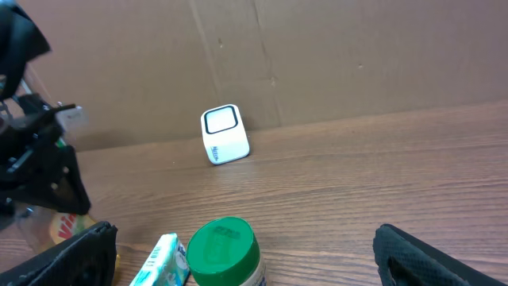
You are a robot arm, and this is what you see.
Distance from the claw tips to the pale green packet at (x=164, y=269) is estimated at 228 mm.
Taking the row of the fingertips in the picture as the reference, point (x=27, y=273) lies below it.
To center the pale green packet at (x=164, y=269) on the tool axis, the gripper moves 95 mm to the left and 168 mm down.
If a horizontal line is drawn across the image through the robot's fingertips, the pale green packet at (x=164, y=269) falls below it.
